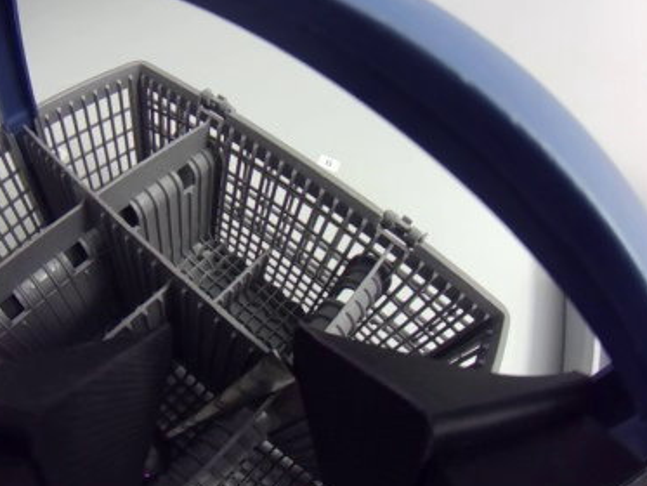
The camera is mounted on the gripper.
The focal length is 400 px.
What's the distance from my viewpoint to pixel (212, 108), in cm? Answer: Approx. 17.2 cm.
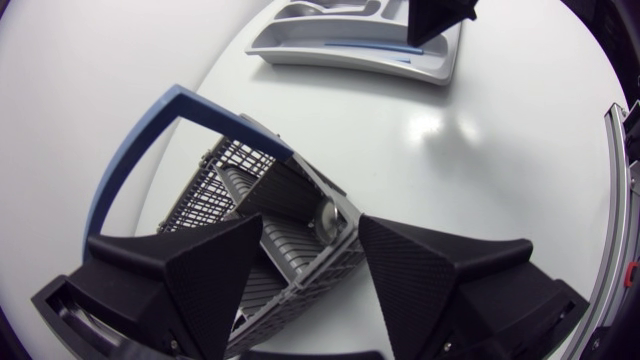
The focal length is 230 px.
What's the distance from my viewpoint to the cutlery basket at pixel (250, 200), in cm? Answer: Approx. 16.4 cm.
